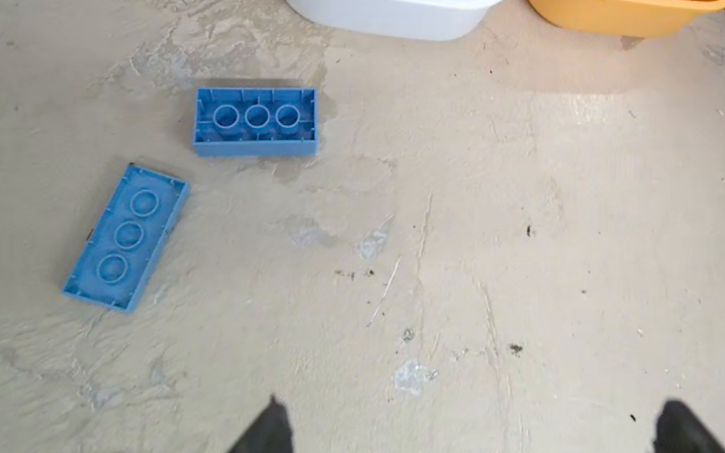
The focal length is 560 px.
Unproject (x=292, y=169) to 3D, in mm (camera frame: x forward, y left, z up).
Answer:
(342, 39, 33)

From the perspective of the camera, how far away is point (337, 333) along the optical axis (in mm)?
327

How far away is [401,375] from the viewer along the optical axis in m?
0.326

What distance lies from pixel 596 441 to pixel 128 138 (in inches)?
12.01

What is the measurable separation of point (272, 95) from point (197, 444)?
0.541 feet

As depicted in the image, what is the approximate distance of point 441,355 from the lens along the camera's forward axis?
0.329 meters

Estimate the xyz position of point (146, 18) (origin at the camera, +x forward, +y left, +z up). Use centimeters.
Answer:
(35.4, 12.7, 11.8)

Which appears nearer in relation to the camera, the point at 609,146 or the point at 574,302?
the point at 574,302

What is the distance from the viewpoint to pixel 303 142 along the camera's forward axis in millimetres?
321

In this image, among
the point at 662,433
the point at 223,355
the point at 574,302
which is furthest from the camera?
the point at 574,302

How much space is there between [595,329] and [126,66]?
0.311m

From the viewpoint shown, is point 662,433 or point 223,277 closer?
point 662,433

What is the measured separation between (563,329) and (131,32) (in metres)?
0.304

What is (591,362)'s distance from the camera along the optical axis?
336 millimetres

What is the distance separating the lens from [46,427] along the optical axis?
309 millimetres

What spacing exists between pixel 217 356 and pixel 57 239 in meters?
0.097

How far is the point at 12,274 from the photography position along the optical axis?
1.052 feet

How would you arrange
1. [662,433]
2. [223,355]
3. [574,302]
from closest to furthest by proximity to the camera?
[662,433]
[223,355]
[574,302]

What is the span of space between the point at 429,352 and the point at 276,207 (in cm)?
11.4

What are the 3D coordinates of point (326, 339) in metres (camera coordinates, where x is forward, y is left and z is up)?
(0.326, 0.016, -0.053)

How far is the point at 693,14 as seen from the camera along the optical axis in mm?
332

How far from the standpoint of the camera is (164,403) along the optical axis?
31.5cm

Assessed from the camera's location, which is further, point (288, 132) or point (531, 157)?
point (531, 157)
